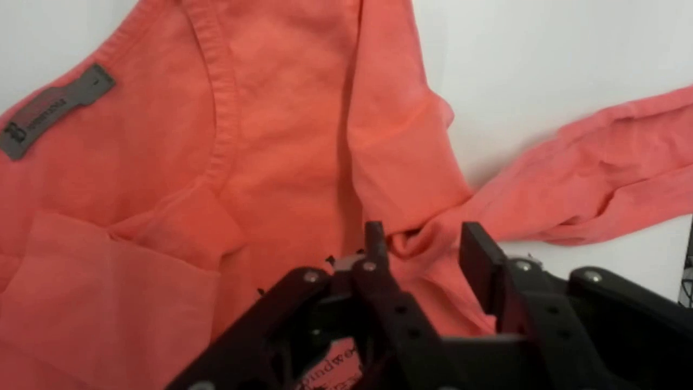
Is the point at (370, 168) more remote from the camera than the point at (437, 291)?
No
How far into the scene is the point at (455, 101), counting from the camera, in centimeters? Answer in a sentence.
The point at (455, 101) sits about 24.1 cm away.
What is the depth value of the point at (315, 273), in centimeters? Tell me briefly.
Depth: 12.0 cm.
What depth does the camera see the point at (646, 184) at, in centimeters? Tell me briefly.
Depth: 26.7 cm.
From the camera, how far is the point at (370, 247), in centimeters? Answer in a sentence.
It's 14.2 cm away.
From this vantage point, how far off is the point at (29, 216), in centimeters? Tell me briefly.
About 20.7 cm.
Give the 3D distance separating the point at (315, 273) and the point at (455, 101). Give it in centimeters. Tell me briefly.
Around 16.4 cm, point to point.
